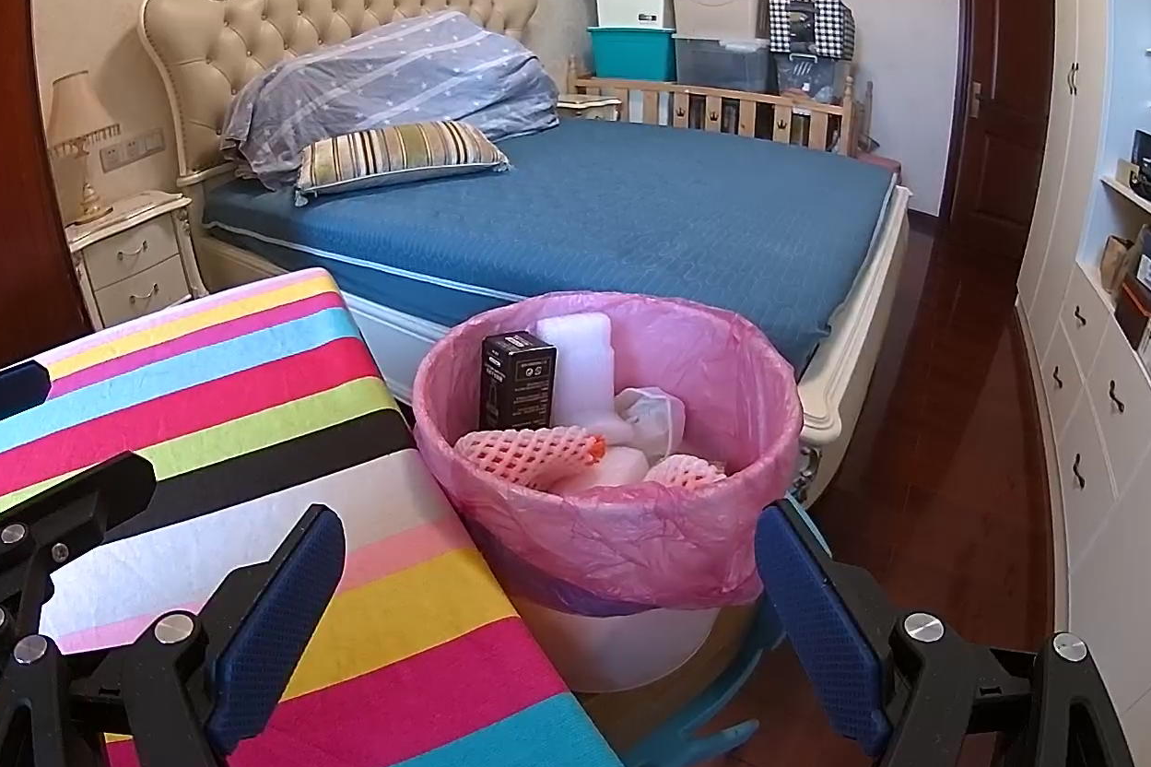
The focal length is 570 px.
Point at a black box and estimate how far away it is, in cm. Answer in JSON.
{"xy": [519, 380], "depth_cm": 39.0}
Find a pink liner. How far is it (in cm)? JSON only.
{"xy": [623, 536], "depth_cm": 23.9}
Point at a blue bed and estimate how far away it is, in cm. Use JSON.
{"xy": [623, 214], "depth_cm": 110.2}
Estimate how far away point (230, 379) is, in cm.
38.7
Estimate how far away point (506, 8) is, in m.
2.558
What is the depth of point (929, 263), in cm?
258.3
